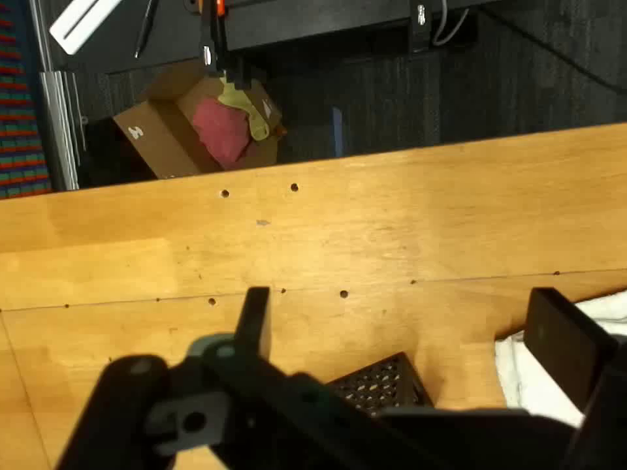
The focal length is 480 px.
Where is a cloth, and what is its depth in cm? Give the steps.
Pixel: (219, 121)
Edges: (192, 120), (247, 147)
Apparent span = sqrt((247 - 192)^2 + (147 - 120)^2) = 61 px
Actual span: about 18.7 cm
Depth = focal length * actual span / apparent span = 480 * 18.7 / 61 = 147.1 cm
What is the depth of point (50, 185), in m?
1.409
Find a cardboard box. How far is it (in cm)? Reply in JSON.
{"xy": [155, 125], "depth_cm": 125.3}
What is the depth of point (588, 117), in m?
1.248
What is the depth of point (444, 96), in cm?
130.4
